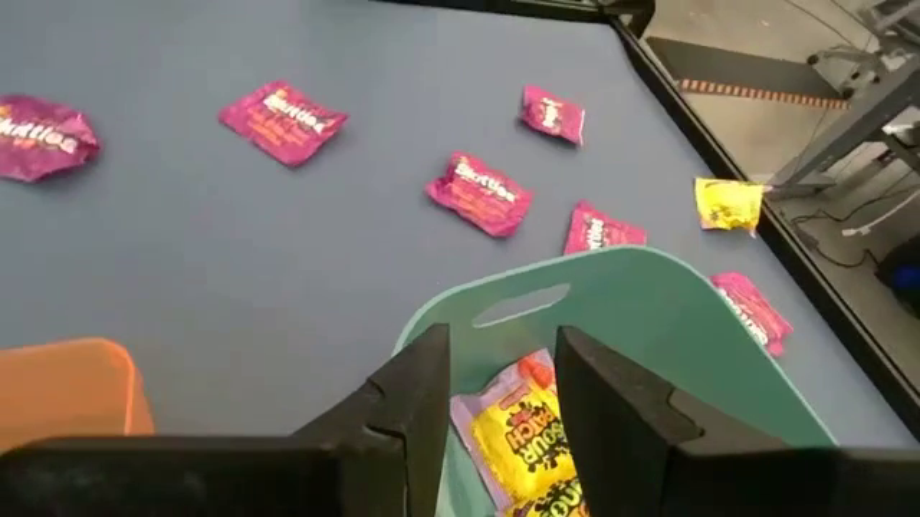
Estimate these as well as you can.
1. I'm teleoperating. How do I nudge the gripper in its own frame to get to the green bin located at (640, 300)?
right 0.090 m, down 0.060 m, forward 0.145 m
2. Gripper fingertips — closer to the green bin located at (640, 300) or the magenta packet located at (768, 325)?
the green bin
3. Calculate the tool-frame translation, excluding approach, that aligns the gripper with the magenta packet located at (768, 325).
right 0.257 m, down 0.141 m
